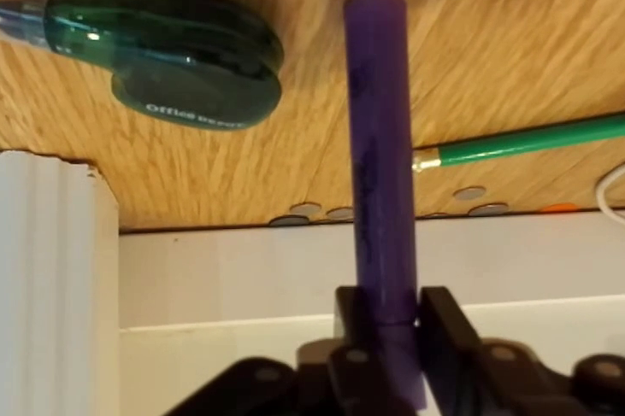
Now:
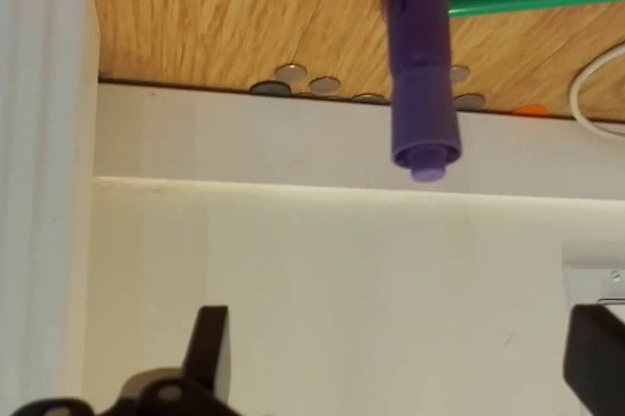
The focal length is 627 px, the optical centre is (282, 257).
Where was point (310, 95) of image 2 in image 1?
[329, 221]
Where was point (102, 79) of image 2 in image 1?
[124, 233]
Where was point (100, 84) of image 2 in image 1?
[122, 239]
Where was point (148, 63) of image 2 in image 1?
[167, 216]
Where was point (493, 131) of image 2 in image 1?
[520, 233]
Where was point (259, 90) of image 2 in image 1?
[278, 223]
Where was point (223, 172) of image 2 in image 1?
[249, 310]
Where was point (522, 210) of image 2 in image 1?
[560, 311]
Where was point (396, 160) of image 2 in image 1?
hidden
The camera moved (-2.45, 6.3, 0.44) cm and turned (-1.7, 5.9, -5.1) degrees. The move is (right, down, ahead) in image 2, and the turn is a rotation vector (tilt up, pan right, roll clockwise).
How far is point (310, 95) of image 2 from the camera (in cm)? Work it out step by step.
In image 1: (329, 221)
Lens distortion: small
Without the rotation = (329, 221) rotated by (1.7, -5.9, 5.1) degrees = (268, 204)
Parallax in y = 204 - 95 = 109 px
Pixels from centre = 204 - 257 = -53 px
Depth = (focal length * move down - pixels from centre * move ahead) / parallax = (627 * 6.3 - (-53) * 0.44) / 109 = (3950.1 - (-23.32)) / 109 = 3973.42 / 109 = 36.5 cm
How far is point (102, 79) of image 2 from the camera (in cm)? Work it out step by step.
In image 1: (124, 233)
Lens distortion: small
Without the rotation = (124, 233) rotated by (1.7, -5.9, 5.1) degrees = (57, 196)
Parallax in y = 196 - 79 = 117 px
Pixels from centre = 196 - 257 = -61 px
Depth = (focal length * move down - pixels from centre * move ahead) / parallax = (627 * 6.3 - (-61) * 0.44) / 117 = (3950.1 - (-26.84)) / 117 = 3976.94 / 117 = 34.0 cm
